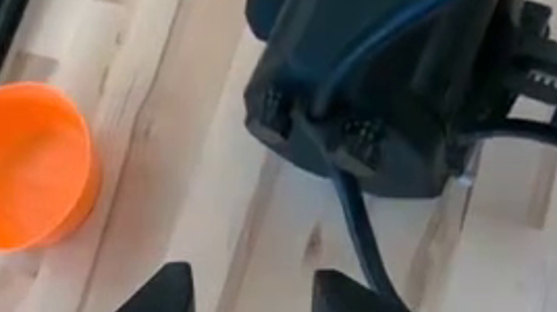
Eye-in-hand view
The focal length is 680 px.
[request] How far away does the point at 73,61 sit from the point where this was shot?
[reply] 506 mm.
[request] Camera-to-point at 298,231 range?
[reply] 438 mm.
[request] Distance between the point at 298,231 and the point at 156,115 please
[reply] 134 mm.
